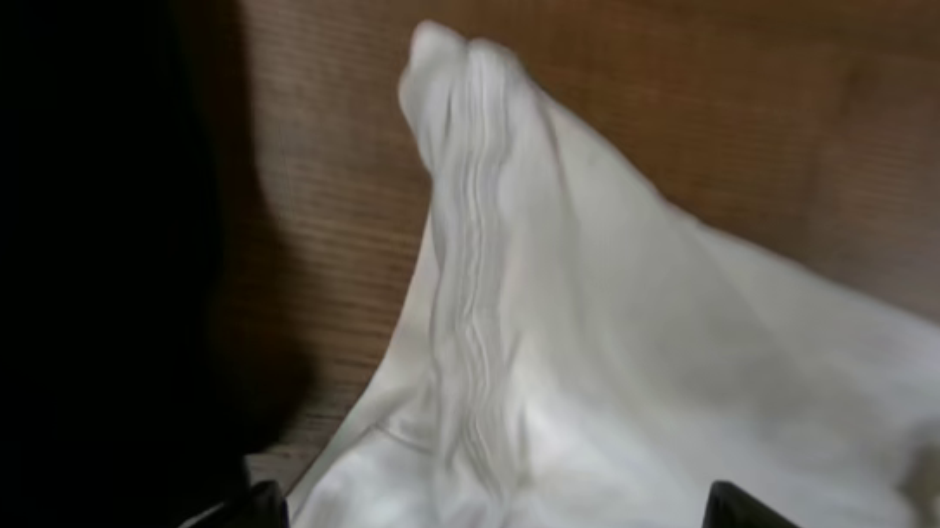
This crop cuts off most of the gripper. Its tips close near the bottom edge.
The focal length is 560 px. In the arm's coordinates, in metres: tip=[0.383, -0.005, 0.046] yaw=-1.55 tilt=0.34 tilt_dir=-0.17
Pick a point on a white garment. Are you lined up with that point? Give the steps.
White garment: pixel (629, 362)
Going straight down, the gripper lands at: (484, 412)
Gap right in the image ≈ 0.039 m
Gap up in the image ≈ 0.013 m
Image right, in the arm's axes = (cos(yaw), sin(yaw)) = (cos(-1.55), sin(-1.55)) = (0.021, -1.000)
Image up, in the arm's axes = (-sin(yaw), cos(yaw)) = (1.000, 0.021)
Move = gap right × image right + gap up × image up = 0.039 × (0.021, -1.000) + 0.013 × (1.000, 0.021) = (0.014, -0.039) m
Target = tip + move = (0.383, -0.005) + (0.014, -0.039) = (0.397, -0.044) m
Distance to move = √(0.014² + (-0.039)²) = 0.041 m
Lined up (within 0.02 m)? 0.041 ≥ 0.02, so no
